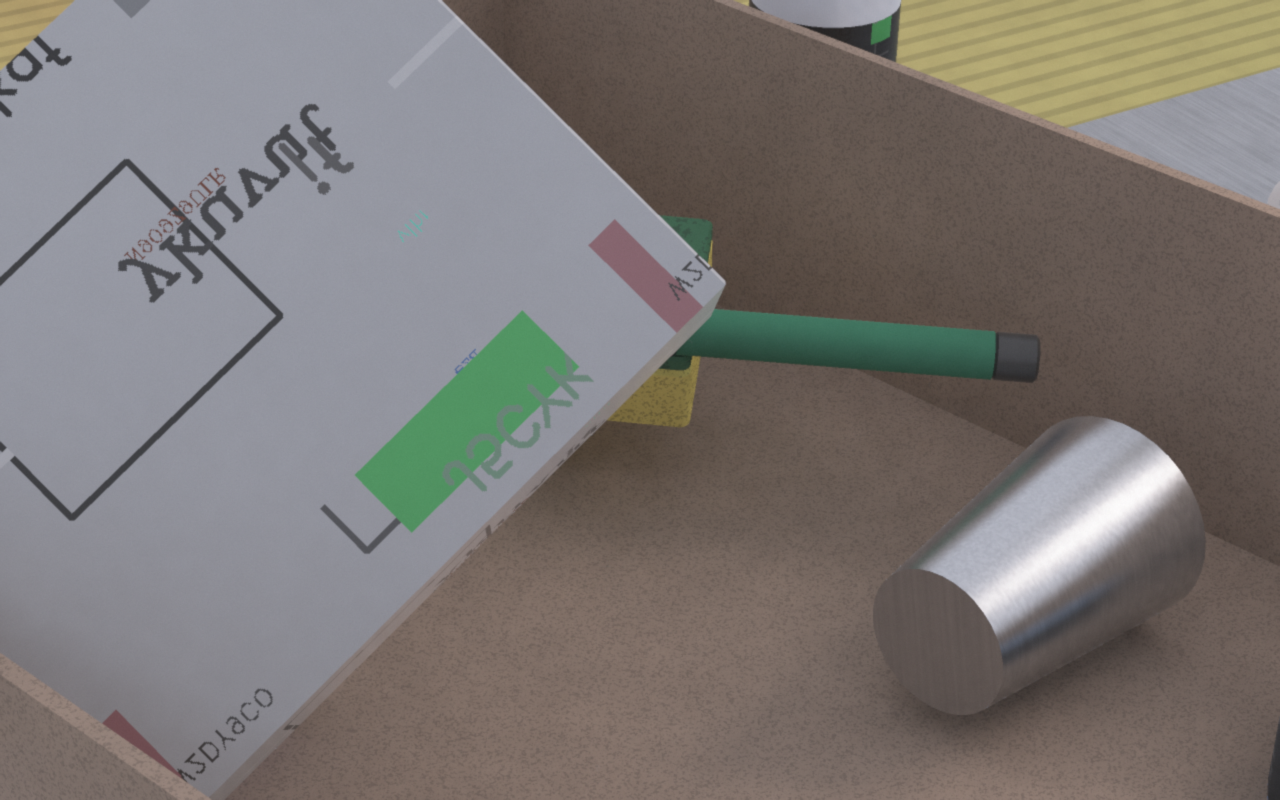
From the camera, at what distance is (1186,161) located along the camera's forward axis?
1.113 meters

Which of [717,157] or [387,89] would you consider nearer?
[387,89]

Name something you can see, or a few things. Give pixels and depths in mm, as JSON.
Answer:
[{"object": "marker", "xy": [866, 346], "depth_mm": 841}]

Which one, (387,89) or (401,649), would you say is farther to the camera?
(401,649)

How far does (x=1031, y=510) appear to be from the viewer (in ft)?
2.560

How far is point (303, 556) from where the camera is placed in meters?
0.691

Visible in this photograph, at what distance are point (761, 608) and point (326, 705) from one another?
138mm

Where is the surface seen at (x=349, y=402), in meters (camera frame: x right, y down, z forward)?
(-0.074, 0.001, 0.696)

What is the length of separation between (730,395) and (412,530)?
26.6cm

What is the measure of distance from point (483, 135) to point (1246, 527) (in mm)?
303

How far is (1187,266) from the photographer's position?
33.18 inches

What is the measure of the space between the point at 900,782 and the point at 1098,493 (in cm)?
10.2

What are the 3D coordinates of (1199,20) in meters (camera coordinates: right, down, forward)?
(0.698, -0.474, 3.414)

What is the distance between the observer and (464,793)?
76.0 centimetres

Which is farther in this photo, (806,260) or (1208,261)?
(806,260)

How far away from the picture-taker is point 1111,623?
78.8cm

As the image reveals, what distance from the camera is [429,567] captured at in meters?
0.692

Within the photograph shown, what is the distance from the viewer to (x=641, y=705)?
0.796m
